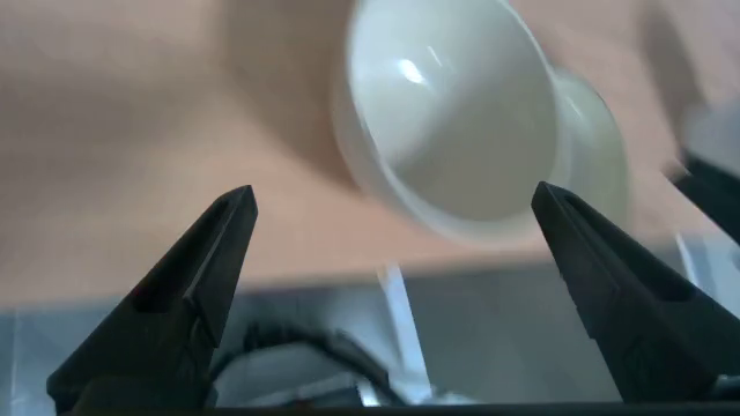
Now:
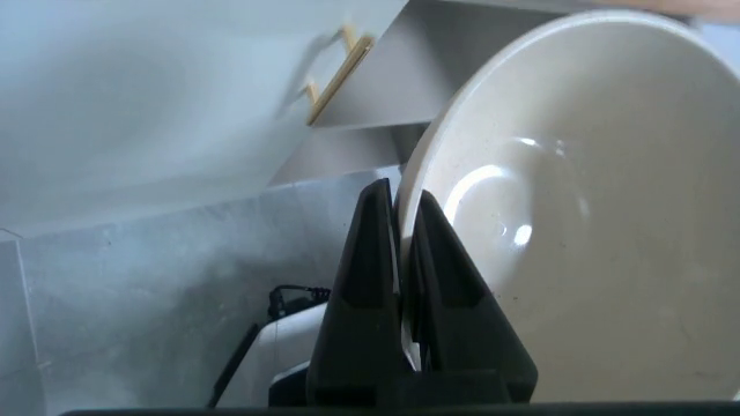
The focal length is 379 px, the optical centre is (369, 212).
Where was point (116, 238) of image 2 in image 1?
hidden
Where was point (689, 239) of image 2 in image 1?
out of view
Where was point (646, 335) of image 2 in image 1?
out of view
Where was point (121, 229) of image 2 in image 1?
hidden
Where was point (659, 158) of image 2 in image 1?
out of view
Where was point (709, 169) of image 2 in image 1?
out of view
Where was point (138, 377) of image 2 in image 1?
out of view
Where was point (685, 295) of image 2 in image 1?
out of view
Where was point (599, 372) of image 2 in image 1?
out of view
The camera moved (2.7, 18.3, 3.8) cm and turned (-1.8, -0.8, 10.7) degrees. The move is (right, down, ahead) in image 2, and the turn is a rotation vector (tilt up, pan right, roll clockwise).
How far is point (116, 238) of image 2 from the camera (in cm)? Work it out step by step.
Same point in image 1: hidden, so can't triangulate
Estimated depth ~ 76.5 cm
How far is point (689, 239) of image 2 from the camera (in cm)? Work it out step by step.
Same point in image 1: out of view, so can't triangulate
Estimated depth ~ 14.4 cm
